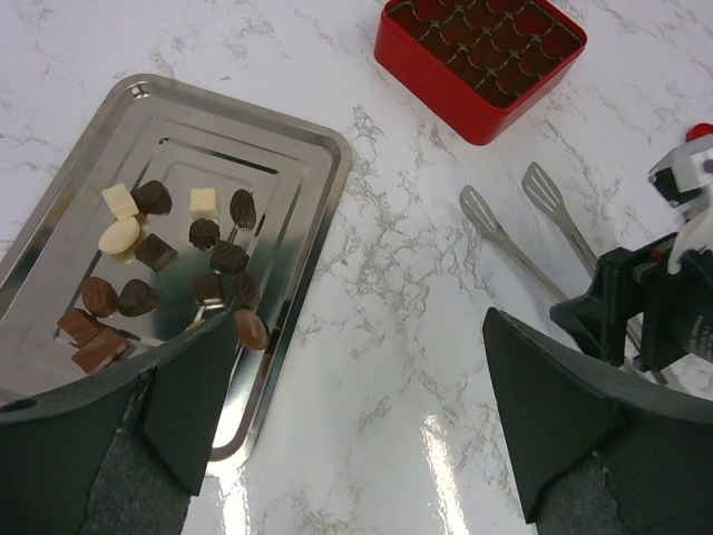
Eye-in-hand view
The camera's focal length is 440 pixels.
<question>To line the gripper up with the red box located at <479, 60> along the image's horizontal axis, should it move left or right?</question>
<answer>Right.</answer>
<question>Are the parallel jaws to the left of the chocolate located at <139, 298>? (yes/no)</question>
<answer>No.</answer>
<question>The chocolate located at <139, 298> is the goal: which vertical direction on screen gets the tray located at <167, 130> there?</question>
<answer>Down.</answer>
